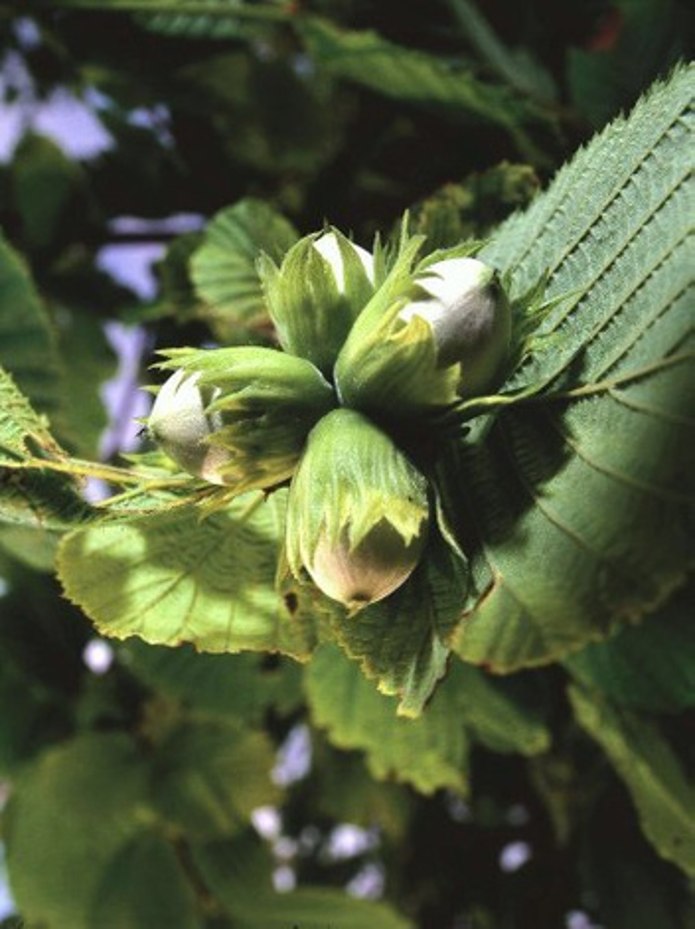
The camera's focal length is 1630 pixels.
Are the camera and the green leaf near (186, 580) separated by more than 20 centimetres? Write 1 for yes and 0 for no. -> 1
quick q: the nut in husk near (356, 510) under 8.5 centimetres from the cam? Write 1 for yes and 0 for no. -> 0
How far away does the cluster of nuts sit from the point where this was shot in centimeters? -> 21.6
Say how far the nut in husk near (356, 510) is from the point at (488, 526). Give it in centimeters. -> 2.8
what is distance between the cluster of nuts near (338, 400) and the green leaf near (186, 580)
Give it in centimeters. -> 4.6
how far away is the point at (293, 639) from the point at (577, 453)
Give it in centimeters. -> 5.7
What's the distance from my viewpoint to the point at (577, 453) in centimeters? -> 21.4
